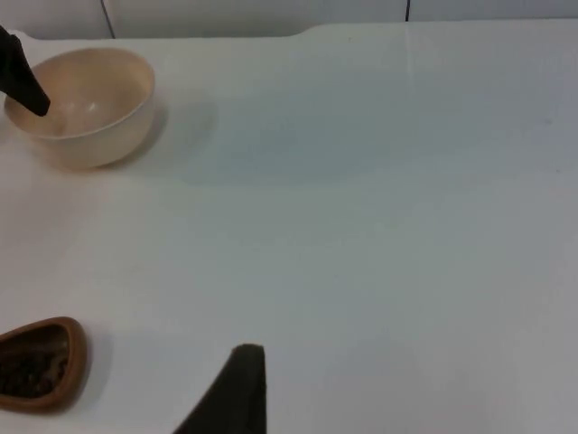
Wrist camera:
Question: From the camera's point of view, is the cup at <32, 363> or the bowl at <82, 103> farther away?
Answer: bowl

